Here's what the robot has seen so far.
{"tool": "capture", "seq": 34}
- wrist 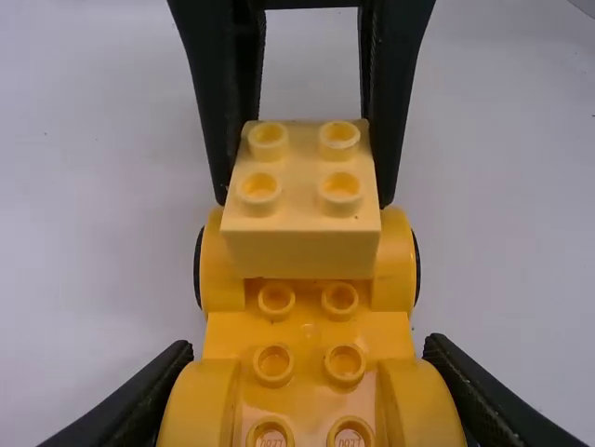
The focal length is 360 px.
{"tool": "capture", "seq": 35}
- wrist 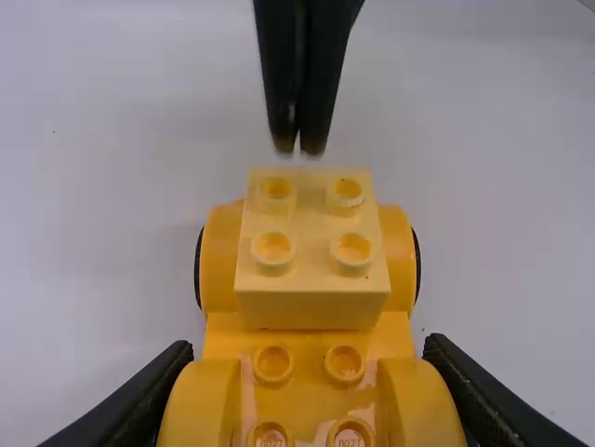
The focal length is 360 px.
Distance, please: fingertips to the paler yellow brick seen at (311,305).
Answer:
2.3 centimetres
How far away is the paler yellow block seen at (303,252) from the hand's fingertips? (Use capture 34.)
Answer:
3.5 centimetres
